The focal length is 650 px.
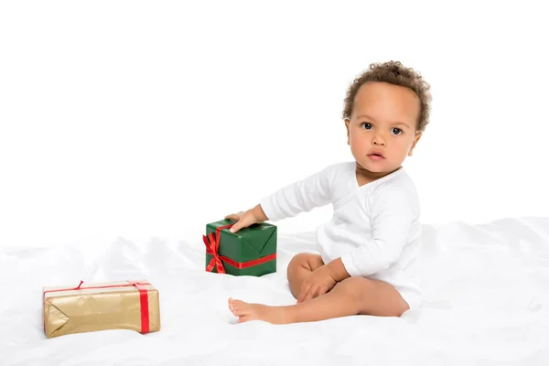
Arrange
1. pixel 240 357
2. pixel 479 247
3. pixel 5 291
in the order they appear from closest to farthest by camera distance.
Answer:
pixel 240 357 → pixel 5 291 → pixel 479 247

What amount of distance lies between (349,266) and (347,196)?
0.94 ft

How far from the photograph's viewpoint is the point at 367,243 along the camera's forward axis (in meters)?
2.08

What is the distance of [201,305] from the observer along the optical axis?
208 cm

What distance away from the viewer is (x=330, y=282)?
210 centimetres

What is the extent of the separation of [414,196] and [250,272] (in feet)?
2.19

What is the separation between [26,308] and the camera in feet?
6.64

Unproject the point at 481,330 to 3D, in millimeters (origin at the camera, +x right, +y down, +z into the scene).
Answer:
(605, 431, 1904)

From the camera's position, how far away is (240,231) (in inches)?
95.6

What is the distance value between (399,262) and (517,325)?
1.38ft

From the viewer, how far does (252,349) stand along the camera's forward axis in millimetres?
1684

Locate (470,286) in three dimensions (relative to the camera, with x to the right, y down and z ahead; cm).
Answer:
(71, 37, 235)

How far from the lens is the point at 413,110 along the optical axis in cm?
214

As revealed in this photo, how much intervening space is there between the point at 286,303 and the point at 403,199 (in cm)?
52

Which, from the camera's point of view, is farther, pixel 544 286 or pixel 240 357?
pixel 544 286

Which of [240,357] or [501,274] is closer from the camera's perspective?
[240,357]

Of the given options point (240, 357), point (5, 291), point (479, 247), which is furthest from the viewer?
point (479, 247)

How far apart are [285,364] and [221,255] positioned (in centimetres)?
88

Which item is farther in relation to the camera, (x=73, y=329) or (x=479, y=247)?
(x=479, y=247)

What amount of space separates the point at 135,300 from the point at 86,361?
251 mm

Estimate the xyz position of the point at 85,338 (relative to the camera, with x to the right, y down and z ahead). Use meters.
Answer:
(-0.51, 0.42, 1.76)

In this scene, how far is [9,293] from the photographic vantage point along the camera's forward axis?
2.15 meters

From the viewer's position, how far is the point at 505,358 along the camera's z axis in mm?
1716
